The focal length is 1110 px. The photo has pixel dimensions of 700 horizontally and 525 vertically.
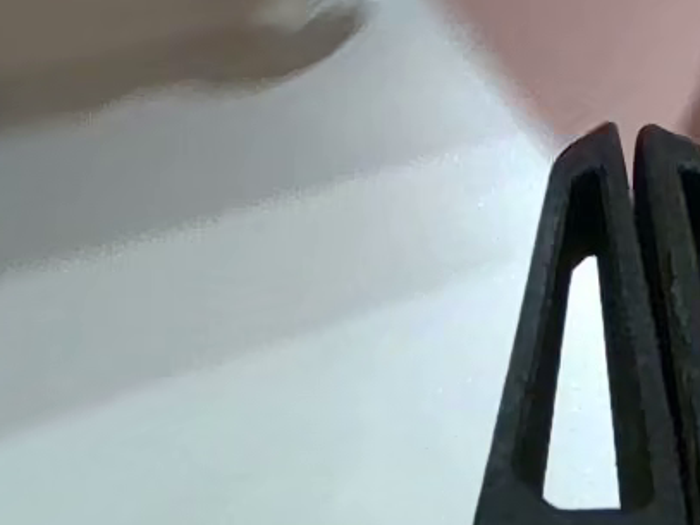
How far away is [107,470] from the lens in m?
0.44

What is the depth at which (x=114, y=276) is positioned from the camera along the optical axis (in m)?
0.50

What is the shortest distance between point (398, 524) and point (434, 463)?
1.15 inches

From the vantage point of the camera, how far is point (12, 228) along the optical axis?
0.52m

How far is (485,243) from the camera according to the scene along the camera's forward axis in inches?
20.30

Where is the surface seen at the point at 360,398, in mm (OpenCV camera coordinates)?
(6, 56, 464)

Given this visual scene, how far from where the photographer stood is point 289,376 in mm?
470

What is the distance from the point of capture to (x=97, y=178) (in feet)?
1.76

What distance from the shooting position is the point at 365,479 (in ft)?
1.45

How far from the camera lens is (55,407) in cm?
46.1

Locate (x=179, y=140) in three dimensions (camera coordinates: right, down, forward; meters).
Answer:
(-0.078, -0.059, 0.553)

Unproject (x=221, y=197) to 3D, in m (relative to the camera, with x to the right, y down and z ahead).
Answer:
(-0.057, -0.031, 0.531)

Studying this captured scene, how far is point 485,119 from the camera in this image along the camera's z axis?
1.865ft
